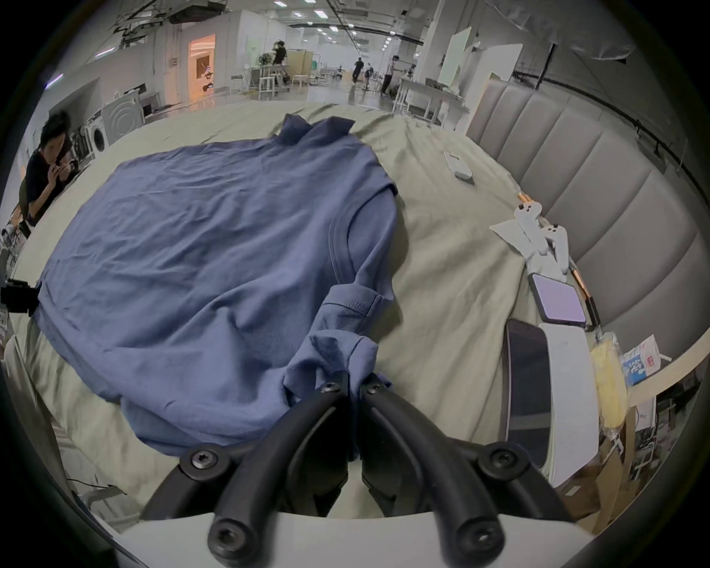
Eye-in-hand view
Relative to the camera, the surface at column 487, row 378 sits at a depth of 15 centimeters.
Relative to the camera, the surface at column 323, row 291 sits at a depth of 16 centimeters.
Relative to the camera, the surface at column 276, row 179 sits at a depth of 24 centimeters.
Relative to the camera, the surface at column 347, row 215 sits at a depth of 21 centimeters.
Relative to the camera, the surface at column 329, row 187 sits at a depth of 24 centimeters.
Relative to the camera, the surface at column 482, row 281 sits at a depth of 21 centimeters.
